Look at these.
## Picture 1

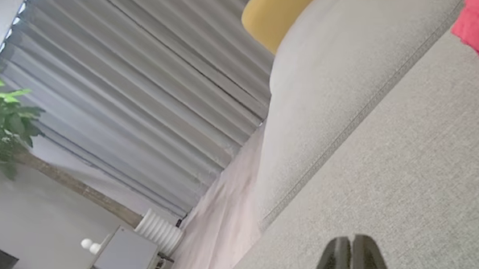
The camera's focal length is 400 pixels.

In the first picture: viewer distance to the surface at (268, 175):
75 centimeters
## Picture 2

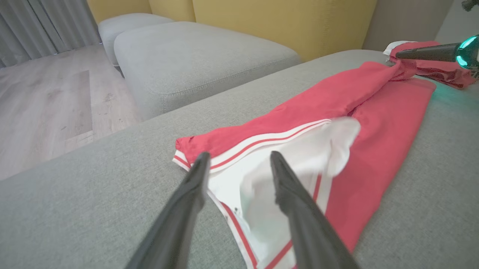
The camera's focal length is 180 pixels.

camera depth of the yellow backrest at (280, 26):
72 centimeters
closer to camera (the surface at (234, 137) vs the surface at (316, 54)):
the surface at (234, 137)
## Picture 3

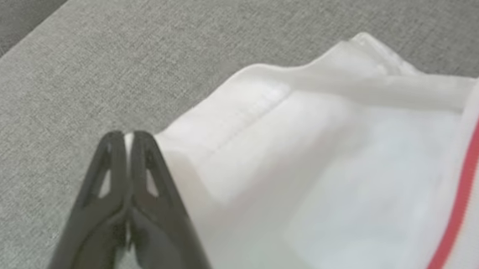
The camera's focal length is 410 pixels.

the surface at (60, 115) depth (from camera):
16 centimeters
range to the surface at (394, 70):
17 centimeters
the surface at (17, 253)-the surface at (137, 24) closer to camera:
the surface at (17, 253)
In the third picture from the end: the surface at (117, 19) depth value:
382 centimeters
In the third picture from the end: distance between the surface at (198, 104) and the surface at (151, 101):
40 centimeters
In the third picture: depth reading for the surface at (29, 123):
16 centimeters
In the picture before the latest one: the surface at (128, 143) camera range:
25 centimeters
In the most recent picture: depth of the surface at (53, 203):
14 centimeters
